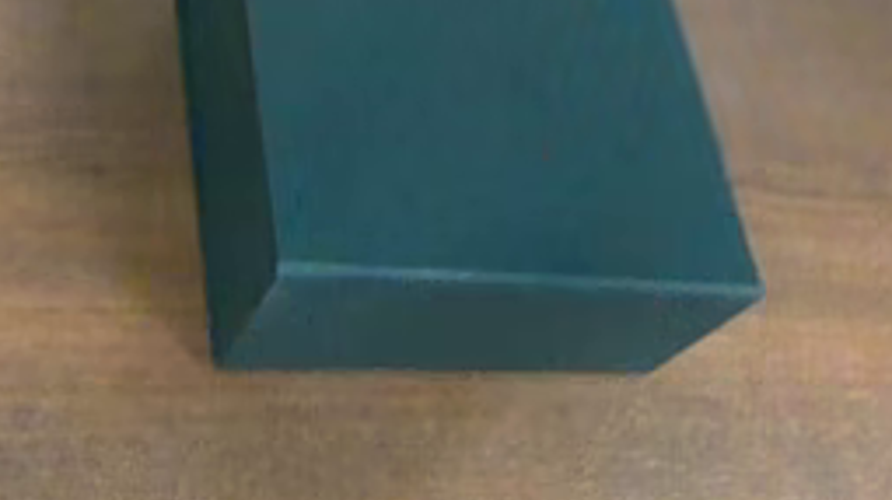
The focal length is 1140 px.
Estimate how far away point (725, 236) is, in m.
0.45
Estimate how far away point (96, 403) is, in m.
0.42
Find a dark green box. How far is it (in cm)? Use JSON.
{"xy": [470, 215], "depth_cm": 40.6}
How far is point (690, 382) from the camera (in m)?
0.52
